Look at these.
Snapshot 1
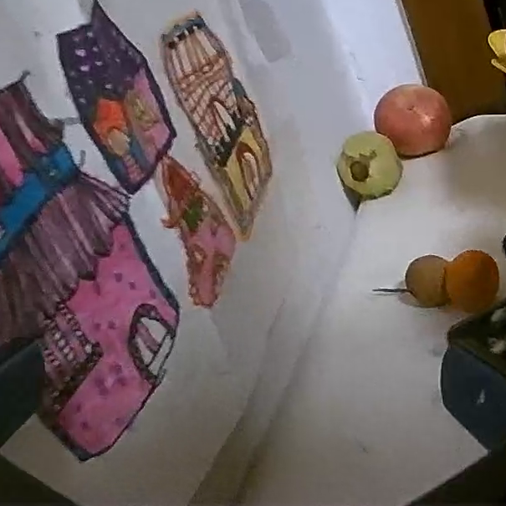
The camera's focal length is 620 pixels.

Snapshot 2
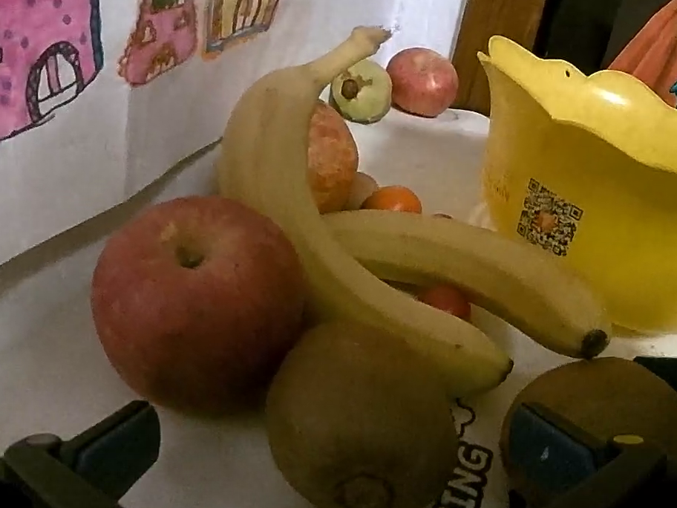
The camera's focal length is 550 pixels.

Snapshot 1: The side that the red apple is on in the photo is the right.
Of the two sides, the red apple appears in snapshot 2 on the left.
